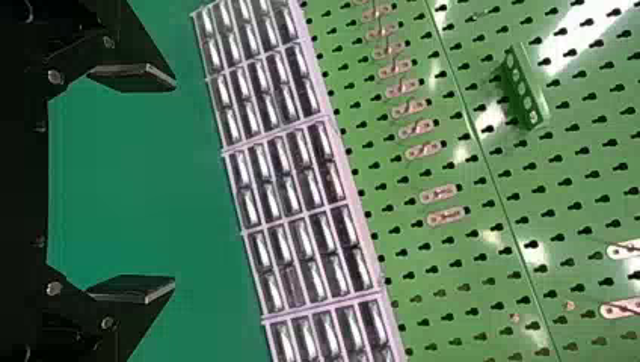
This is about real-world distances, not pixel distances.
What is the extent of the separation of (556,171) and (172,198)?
713 millimetres

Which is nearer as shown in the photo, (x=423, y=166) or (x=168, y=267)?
(x=168, y=267)

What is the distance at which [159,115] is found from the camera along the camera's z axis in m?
0.509

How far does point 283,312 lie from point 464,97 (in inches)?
22.77

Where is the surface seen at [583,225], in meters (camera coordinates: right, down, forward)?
(0.509, 0.081, 0.627)

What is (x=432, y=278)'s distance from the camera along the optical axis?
68.2 centimetres

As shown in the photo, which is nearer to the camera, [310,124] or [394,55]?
[310,124]

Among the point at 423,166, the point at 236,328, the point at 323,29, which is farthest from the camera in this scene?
the point at 323,29

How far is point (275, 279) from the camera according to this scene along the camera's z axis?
59.8 centimetres

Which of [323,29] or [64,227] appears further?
[323,29]

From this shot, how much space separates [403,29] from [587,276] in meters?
0.638

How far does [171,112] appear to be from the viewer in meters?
0.541

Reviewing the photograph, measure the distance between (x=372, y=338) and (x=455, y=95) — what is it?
0.523m

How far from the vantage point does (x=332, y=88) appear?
77.6 cm

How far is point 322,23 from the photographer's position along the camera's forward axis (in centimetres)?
79.8

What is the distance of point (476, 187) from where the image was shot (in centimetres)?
67.9

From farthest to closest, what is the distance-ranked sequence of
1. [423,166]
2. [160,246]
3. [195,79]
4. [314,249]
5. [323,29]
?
[323,29], [423,166], [195,79], [314,249], [160,246]

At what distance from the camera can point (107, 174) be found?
0.393 m

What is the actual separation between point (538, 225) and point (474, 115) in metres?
0.258

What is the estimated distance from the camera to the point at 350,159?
74.7 cm

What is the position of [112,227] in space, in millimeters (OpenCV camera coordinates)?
(-246, 51, 380)

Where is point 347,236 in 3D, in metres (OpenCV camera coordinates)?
(0.046, 0.092, 0.578)

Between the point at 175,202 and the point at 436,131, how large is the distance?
538mm
